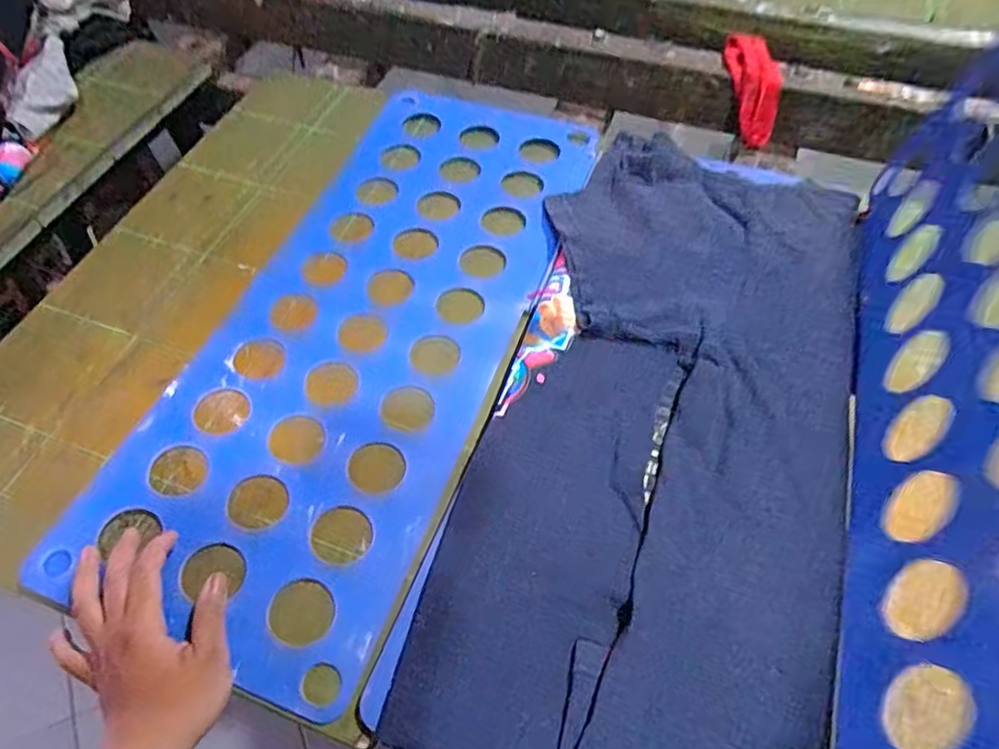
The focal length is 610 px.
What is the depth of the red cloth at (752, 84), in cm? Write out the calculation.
Edge pixels: (741, 33), (765, 148)
Actual span ≈ 11.7 cm
Span in the image = √((765 - 741)² + (148 - 33)²) = 117 px
Distance = focal length × actual span / span in the image = 610 × 11.7 / 117 = 61.0 cm
